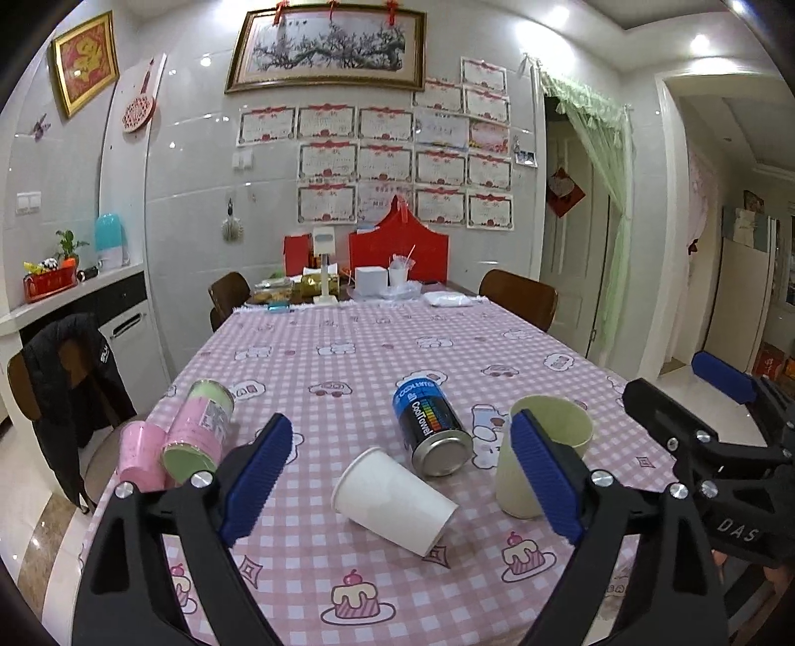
Split the photo with one vertical cut so the white paper cup at (379, 494) and the pink cup at (150, 434) land in different parts: is the white paper cup at (379, 494) in the right or left part? Format: JSON -> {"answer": "right"}
Seen through the back of a slide of this image, which side holds the pink cup at (150, 434), right or left? Format: JSON -> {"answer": "right"}
